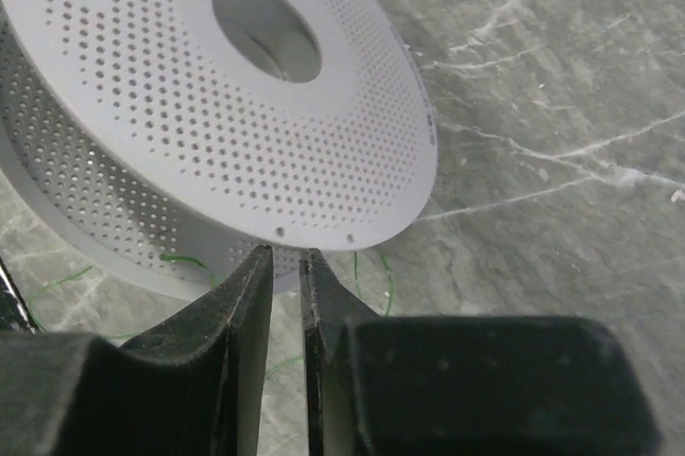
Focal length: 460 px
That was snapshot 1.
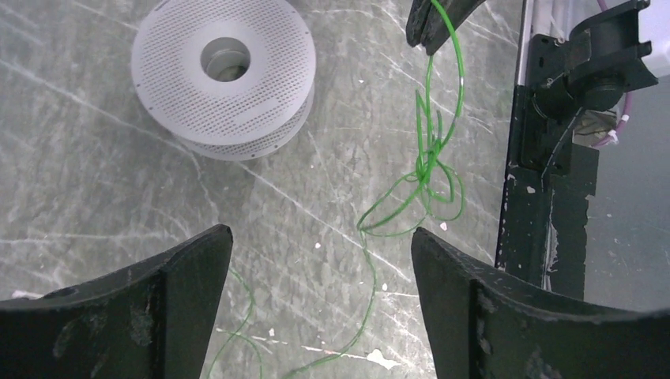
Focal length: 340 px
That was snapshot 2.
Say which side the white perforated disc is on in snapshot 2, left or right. Left.
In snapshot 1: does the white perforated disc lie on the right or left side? Left.
